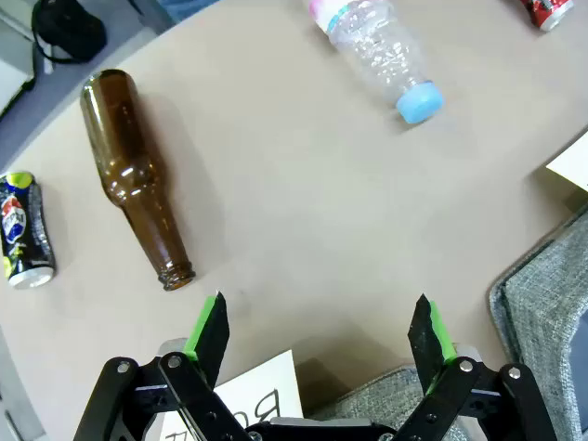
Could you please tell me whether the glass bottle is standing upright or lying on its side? The glass bottle is lying on its side.
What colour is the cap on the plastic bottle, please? Light blue
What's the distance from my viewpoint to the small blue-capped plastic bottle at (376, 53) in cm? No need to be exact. About 22 cm.
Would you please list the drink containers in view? A glass bottle, a plastic bottle and two cans
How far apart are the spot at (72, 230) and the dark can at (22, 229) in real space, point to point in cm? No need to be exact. About 5 cm.
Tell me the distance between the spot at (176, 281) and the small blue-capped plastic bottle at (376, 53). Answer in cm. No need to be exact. About 22 cm.
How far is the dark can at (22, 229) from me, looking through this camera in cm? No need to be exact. About 25 cm.
